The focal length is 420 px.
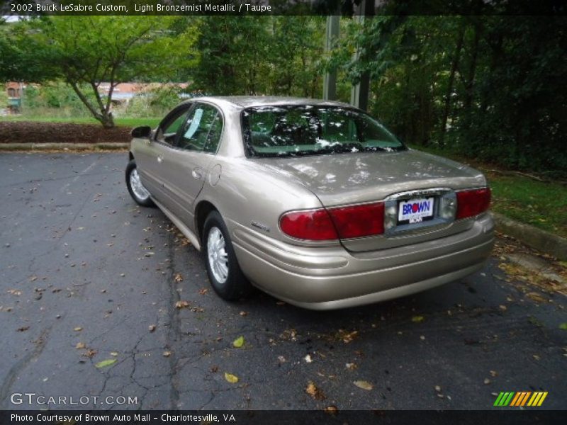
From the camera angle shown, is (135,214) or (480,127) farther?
(480,127)

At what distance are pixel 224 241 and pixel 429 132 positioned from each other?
9913 millimetres

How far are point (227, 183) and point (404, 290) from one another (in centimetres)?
140

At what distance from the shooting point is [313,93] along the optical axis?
15445 millimetres

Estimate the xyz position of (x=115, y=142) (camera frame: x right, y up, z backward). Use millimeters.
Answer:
(-4554, 1908, -11234)

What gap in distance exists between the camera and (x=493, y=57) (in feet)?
28.2

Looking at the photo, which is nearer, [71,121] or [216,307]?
[216,307]

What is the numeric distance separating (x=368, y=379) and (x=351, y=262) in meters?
0.69

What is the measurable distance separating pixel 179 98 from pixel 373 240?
15.1 meters

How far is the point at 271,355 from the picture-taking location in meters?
2.62

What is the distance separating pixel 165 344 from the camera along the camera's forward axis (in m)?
2.73

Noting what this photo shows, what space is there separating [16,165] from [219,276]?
729cm

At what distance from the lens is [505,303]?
329 cm

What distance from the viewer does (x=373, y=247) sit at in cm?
247

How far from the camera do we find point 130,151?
563 centimetres

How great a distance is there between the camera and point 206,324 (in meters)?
2.97

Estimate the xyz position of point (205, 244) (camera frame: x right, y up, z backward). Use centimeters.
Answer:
(-65, -26, -345)

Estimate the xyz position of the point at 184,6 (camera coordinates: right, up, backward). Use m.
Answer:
(-2.93, 6.10, -12.30)

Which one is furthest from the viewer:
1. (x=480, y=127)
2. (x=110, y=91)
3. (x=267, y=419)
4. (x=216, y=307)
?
(x=110, y=91)

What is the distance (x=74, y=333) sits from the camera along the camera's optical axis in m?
2.84

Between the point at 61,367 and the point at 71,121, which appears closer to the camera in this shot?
the point at 61,367

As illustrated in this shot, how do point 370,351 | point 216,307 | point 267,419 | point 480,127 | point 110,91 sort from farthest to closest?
1. point 110,91
2. point 480,127
3. point 216,307
4. point 370,351
5. point 267,419

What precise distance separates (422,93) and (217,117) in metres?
9.29
